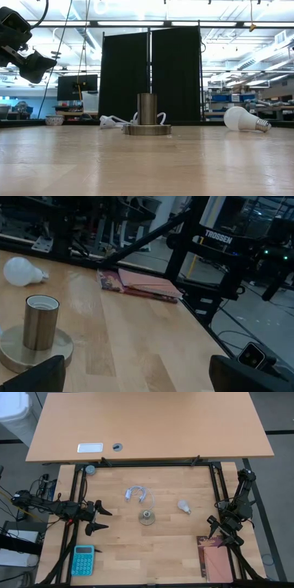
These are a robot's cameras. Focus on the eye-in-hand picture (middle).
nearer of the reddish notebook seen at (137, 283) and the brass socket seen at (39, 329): brass socket
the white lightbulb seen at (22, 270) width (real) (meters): 0.074
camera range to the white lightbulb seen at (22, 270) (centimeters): 47.3
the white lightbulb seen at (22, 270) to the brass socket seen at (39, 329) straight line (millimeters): 230
